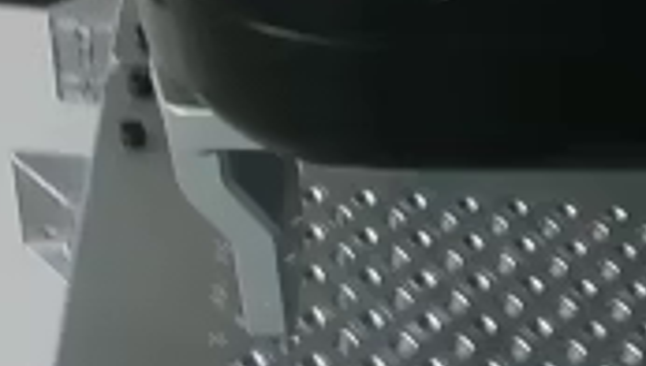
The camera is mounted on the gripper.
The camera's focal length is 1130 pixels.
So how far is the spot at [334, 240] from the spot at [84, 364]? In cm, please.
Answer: about 10.0 cm
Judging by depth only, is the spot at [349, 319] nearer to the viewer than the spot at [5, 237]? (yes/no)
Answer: yes
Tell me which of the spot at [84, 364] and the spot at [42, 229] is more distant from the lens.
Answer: the spot at [42, 229]
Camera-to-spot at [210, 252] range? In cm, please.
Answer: about 40.5 cm
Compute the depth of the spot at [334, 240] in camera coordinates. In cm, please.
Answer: about 41.4 cm
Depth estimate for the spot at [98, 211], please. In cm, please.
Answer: about 41.6 cm
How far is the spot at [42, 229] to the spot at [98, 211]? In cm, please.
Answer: about 4.7 cm
